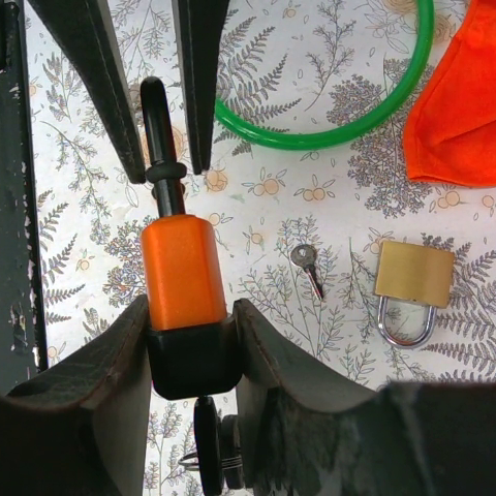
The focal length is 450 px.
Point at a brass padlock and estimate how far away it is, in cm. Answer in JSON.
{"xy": [413, 276], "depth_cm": 30.2}
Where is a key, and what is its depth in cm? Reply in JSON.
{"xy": [304, 253], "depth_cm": 33.5}
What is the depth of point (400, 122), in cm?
34.3
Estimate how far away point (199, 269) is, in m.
0.106
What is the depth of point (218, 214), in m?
0.352
